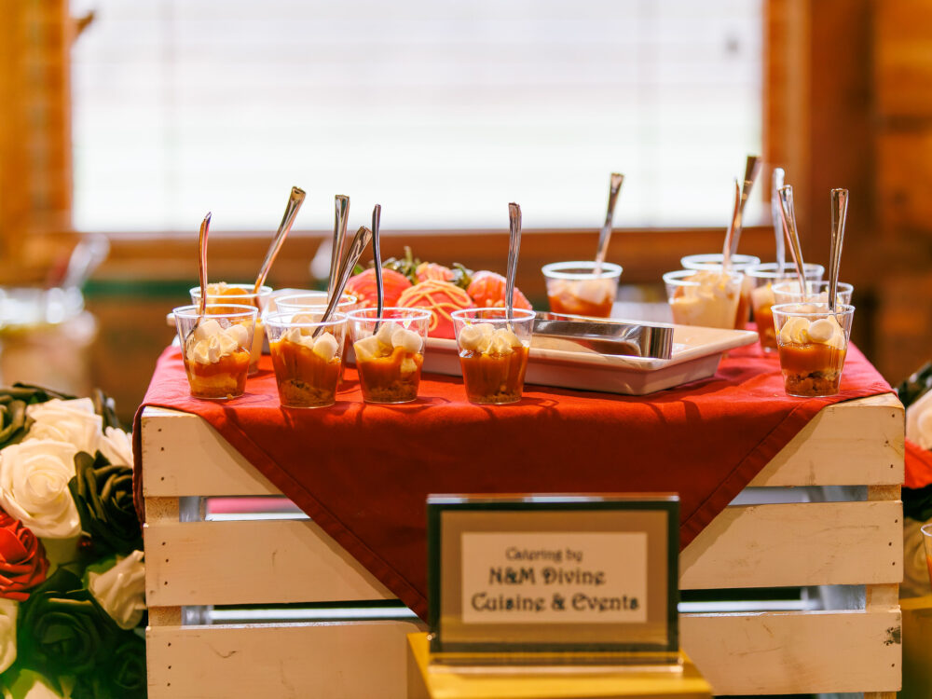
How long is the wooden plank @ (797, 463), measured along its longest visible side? 46.7 cm
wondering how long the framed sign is 13.6 cm
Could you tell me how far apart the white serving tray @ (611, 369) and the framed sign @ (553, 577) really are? 18.5 cm
